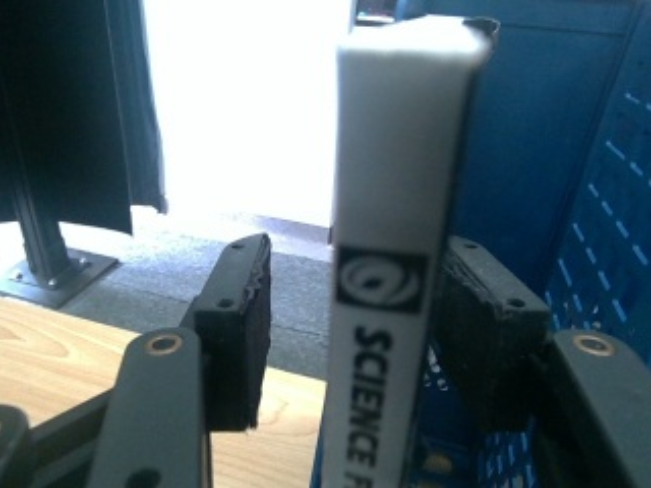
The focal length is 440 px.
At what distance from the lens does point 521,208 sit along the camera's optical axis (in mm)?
211

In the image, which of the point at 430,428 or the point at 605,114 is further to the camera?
the point at 430,428

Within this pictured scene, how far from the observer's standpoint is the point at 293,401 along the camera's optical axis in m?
0.330

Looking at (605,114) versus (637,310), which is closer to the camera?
(637,310)

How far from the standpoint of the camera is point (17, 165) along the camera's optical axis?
49.36 inches

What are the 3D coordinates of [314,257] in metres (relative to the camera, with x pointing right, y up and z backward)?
(-0.044, -0.051, -1.720)

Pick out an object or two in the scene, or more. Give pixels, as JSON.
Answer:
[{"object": "white book", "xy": [397, 253]}]

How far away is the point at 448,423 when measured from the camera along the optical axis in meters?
0.296

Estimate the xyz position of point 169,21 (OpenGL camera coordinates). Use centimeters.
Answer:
(-56.6, 81.1, -158.2)

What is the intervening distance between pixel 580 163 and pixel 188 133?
1752 millimetres

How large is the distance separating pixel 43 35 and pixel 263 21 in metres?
0.683

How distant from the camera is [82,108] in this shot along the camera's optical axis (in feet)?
4.002

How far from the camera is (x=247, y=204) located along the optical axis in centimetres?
184.9

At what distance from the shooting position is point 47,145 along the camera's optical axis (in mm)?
1274

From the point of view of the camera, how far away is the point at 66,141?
1266mm

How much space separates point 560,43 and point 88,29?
4.171 ft

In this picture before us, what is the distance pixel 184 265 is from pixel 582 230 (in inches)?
59.68

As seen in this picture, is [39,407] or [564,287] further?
[39,407]
